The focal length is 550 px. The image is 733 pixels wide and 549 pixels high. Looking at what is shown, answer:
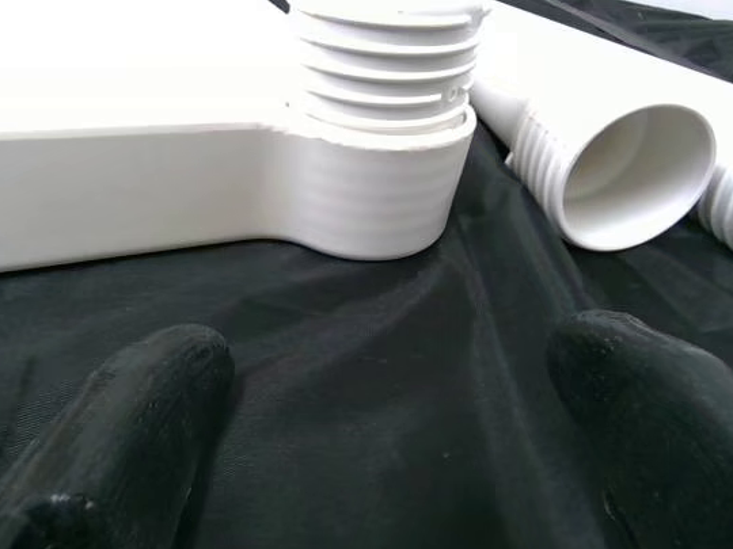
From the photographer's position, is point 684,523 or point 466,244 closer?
point 684,523

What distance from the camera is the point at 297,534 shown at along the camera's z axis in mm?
91

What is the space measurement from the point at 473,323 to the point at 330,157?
5.5cm

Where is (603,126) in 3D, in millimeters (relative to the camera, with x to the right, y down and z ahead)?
(63, -39, 148)

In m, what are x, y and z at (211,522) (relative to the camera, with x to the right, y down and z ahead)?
(-0.026, 0.041, 0.089)

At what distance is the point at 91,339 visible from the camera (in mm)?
122

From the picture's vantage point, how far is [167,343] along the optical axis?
0.273 feet

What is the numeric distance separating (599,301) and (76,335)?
0.137m

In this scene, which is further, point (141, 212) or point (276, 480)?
point (141, 212)

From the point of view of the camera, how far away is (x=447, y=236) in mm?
174

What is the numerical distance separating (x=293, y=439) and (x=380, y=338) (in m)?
0.036

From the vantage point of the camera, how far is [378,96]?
0.408ft

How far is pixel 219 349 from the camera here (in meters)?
0.091

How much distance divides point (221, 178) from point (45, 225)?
43 mm

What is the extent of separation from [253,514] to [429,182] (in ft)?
0.297

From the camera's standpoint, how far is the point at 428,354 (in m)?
0.131

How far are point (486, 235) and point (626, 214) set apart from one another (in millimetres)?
45

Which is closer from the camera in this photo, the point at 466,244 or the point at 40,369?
the point at 40,369

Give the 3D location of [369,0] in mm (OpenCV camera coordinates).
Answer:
(1, -56, 113)

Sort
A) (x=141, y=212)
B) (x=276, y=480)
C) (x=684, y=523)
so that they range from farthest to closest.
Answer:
(x=141, y=212), (x=276, y=480), (x=684, y=523)

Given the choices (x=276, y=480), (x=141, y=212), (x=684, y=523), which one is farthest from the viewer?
(x=141, y=212)

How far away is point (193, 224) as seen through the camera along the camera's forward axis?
0.473 ft

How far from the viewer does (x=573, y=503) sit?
97 mm
